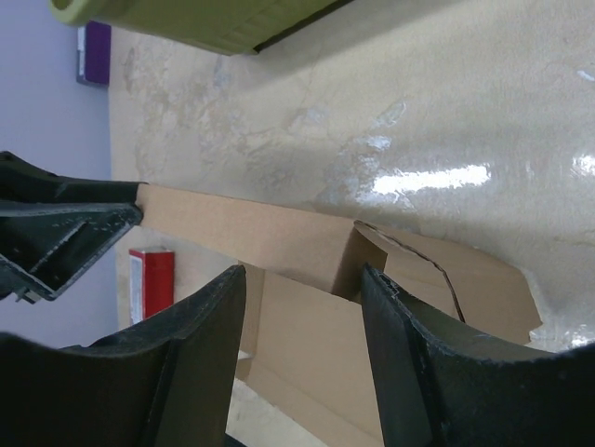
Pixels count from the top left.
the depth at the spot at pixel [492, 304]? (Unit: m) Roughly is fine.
0.18
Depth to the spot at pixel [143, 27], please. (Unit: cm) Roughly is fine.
28
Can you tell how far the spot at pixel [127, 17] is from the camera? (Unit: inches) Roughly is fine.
10
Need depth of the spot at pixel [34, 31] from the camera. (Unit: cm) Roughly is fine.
60
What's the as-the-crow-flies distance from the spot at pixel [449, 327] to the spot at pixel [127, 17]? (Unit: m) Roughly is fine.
0.30
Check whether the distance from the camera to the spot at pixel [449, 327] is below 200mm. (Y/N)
Y
